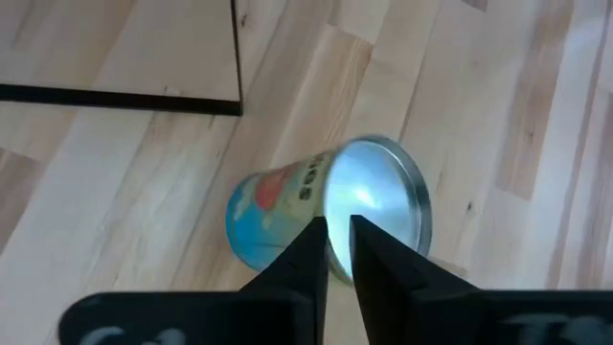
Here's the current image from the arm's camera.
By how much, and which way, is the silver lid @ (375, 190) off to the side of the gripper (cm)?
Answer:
1.6 centimeters to the right.
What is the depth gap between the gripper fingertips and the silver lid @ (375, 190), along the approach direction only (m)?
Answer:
0.018 meters.
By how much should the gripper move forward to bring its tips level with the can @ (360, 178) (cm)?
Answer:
1.7 centimeters.
